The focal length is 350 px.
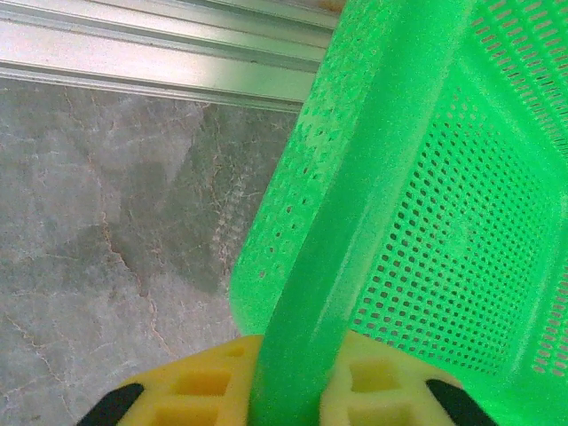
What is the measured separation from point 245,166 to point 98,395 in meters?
0.156

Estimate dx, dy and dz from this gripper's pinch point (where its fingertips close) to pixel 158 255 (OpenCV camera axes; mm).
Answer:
(-71, -11, 107)

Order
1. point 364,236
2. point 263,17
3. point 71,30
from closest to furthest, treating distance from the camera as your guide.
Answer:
point 364,236, point 71,30, point 263,17

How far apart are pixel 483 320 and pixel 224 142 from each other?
0.756 feet

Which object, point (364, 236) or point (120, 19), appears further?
point (120, 19)

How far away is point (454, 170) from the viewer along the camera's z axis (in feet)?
0.748

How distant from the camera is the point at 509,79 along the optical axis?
20.7 centimetres

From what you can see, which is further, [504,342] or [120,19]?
[504,342]

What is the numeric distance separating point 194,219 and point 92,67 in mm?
97

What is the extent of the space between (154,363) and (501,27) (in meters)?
0.260

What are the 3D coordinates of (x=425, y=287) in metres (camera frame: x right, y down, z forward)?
(0.093, 0.047, 0.222)

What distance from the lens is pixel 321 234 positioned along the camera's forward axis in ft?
0.211

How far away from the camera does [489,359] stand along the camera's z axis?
27.1 centimetres

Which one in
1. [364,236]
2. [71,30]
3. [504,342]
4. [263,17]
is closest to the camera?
[364,236]

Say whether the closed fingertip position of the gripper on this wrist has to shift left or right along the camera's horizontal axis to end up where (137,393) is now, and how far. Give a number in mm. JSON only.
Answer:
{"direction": "left", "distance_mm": 27}

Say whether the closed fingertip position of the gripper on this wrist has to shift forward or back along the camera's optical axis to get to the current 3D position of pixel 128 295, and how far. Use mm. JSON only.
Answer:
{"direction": "forward", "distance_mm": 102}

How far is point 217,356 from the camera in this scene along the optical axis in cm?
7.6

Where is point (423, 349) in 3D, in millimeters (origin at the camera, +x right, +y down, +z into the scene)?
(94, 88, 225)

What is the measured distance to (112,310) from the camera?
7.62 inches

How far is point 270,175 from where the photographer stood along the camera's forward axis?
221 millimetres

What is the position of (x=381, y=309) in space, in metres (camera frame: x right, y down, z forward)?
(0.057, 0.054, 0.196)

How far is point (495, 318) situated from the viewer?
0.888 feet

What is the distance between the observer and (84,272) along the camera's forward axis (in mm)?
187

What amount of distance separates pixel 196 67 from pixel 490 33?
157 mm

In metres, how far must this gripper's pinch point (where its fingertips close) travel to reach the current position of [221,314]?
0.132

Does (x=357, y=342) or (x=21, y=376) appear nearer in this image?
(x=357, y=342)

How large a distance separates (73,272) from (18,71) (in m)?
0.104
